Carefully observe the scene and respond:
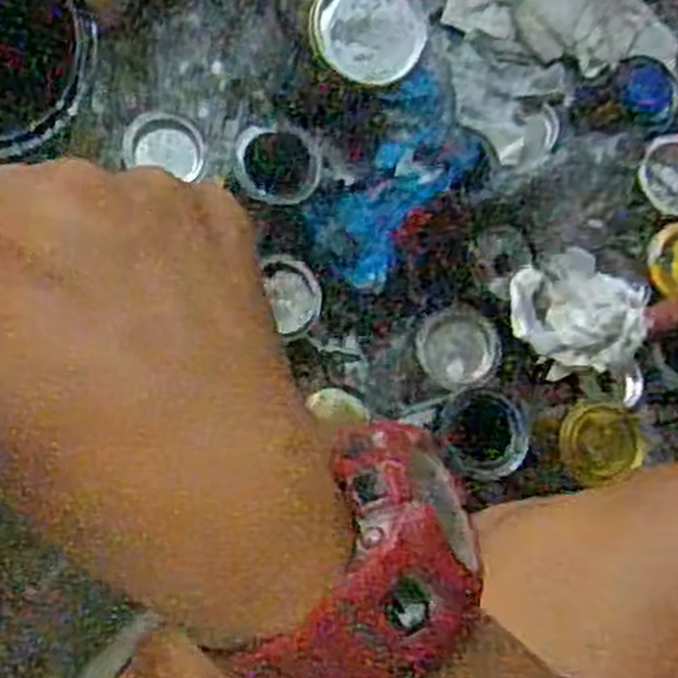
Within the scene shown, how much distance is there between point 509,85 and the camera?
3.114ft

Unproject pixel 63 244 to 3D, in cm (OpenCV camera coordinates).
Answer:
(-6.1, -2.1, 20.7)

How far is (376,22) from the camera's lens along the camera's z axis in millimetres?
795

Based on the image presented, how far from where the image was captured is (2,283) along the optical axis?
0.667 feet

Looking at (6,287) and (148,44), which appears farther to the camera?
(148,44)

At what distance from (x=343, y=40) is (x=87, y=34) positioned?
8.49 inches

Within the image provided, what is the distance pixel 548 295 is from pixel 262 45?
13.50 inches

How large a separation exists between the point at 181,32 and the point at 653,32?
0.45m

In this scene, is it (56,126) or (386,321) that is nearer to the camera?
(56,126)

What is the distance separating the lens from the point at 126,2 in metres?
0.83

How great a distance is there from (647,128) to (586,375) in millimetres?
244

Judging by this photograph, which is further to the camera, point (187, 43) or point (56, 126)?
point (187, 43)

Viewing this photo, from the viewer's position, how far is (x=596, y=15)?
38.58 inches

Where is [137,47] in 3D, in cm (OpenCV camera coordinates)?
(-18.2, -26.0, 85.6)

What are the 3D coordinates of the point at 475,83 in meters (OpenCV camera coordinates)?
(0.125, -0.240, 0.947)

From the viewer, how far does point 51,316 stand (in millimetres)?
208

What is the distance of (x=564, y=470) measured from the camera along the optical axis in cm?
77.0

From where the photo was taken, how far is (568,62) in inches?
37.80

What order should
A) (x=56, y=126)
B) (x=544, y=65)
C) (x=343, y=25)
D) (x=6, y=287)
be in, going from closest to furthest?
(x=6, y=287) → (x=56, y=126) → (x=343, y=25) → (x=544, y=65)

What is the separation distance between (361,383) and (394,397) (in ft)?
0.11

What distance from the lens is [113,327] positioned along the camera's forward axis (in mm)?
212

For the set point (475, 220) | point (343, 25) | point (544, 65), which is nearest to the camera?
point (343, 25)

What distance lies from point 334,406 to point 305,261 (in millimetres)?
128
